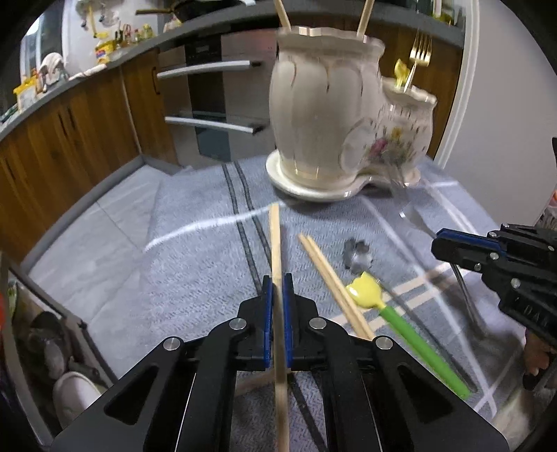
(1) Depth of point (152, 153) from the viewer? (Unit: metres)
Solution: 1.089 metres from the camera.
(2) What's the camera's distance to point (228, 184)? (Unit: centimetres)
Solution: It's about 21.6 centimetres away.
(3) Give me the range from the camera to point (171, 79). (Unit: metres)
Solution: 0.630 metres.
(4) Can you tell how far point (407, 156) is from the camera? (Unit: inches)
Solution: That's 6.7 inches.
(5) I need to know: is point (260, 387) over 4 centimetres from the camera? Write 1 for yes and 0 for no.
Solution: 1
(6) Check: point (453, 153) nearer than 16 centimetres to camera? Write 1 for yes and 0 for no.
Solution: 0
